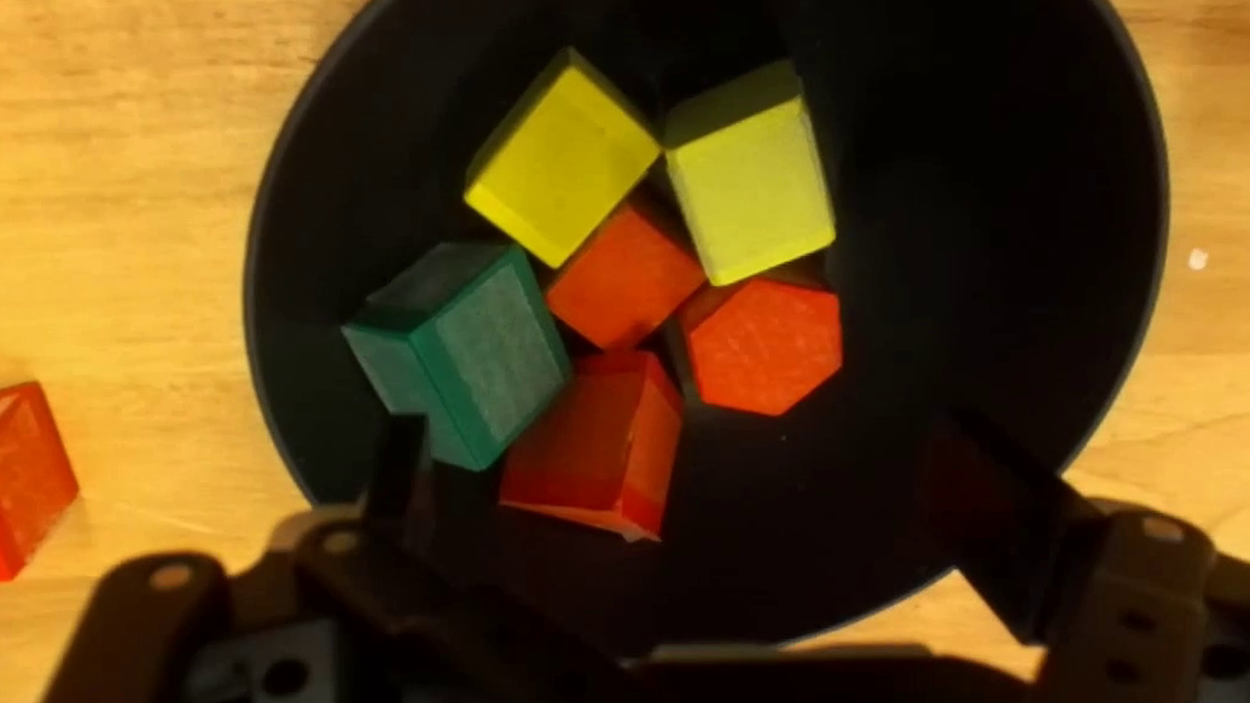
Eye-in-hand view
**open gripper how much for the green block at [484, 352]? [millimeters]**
44 millimeters.

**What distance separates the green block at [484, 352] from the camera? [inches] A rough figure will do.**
8 inches.

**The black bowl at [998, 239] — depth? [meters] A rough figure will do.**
0.19 meters.

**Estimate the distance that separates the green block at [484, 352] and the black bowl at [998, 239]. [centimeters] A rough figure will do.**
11 centimeters.

